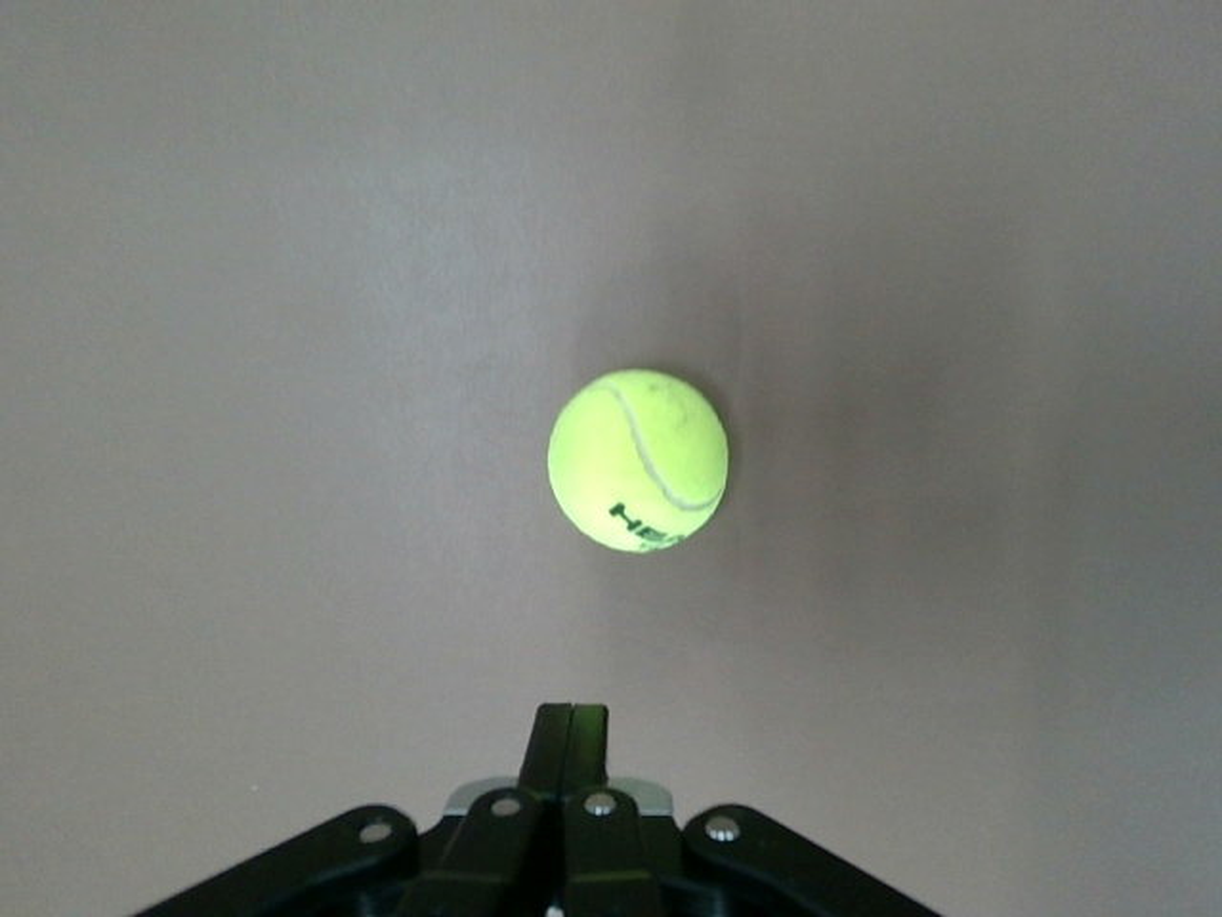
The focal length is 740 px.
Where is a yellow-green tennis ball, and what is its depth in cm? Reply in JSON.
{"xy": [638, 453], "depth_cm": 24.5}
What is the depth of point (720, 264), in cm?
28.8
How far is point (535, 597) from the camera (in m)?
0.31
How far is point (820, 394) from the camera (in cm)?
29.7
